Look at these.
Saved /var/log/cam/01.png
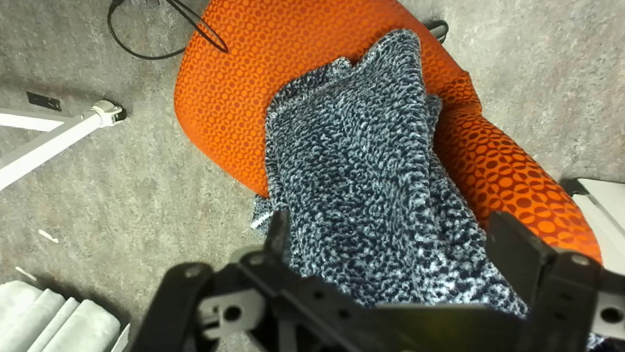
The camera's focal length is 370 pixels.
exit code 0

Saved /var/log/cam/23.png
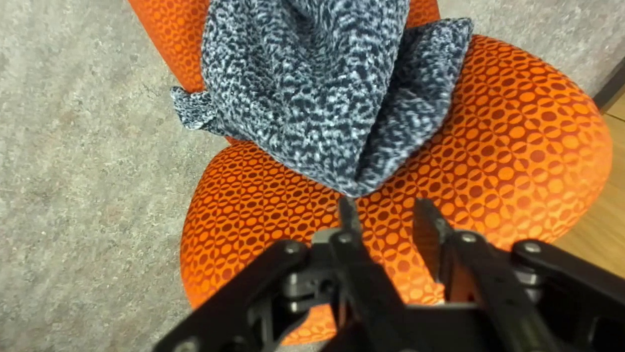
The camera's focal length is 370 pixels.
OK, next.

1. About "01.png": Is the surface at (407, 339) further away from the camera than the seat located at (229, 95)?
No
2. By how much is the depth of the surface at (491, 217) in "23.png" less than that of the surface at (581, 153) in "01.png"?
34.0 in
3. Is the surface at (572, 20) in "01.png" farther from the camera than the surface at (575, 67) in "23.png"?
No
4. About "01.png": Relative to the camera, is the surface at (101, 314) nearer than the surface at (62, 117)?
No
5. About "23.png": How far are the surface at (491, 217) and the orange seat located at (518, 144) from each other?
2.9 in
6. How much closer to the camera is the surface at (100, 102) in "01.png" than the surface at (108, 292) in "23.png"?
10.6 in
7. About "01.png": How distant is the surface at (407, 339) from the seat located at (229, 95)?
26.5 in
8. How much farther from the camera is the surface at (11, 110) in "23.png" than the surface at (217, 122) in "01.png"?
20.0 in
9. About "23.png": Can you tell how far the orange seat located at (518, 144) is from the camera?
13.4 in
